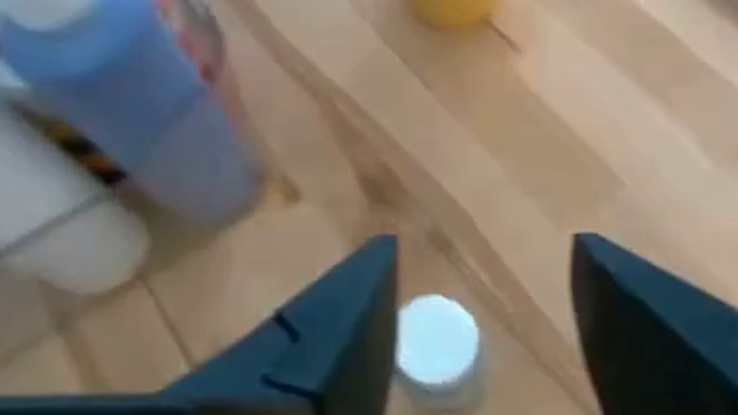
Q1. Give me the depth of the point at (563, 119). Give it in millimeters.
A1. about 325 millimeters

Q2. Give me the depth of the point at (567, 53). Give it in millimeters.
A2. about 340 millimeters

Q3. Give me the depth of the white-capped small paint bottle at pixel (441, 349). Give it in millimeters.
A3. about 191 millimeters

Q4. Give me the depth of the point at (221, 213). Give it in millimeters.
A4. about 314 millimeters

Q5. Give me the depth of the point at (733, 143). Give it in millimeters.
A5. about 305 millimeters

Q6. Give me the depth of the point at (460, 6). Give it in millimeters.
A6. about 338 millimeters

